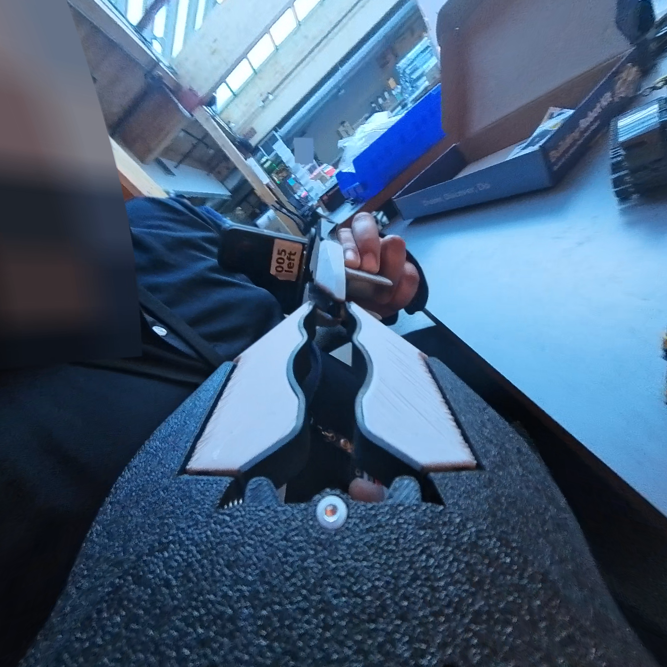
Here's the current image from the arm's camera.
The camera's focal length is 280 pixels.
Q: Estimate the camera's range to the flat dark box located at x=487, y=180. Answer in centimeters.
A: 43.0
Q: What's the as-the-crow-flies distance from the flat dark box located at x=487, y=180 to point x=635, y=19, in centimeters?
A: 25.4
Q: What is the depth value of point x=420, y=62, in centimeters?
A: 344.8
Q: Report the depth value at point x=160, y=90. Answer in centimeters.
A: 399.6
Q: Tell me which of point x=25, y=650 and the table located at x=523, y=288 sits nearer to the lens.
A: point x=25, y=650
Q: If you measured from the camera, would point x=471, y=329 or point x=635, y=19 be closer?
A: point x=471, y=329
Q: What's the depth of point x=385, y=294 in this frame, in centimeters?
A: 25.8
